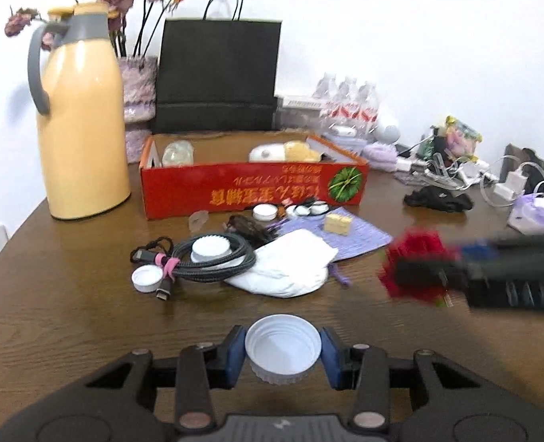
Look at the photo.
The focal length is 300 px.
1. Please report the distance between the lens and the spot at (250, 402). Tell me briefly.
In this image, the depth of the spot at (250, 402) is roughly 6.1 in.
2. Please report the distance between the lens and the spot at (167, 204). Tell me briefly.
In this image, the depth of the spot at (167, 204) is roughly 13.9 in.
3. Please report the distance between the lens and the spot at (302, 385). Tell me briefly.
In this image, the depth of the spot at (302, 385) is roughly 6.7 in.
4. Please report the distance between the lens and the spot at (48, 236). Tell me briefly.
In this image, the depth of the spot at (48, 236) is roughly 12.1 in.
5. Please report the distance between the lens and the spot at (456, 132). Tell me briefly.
In this image, the depth of the spot at (456, 132) is roughly 32.5 in.
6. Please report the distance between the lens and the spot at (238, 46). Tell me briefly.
In this image, the depth of the spot at (238, 46) is roughly 21.1 in.
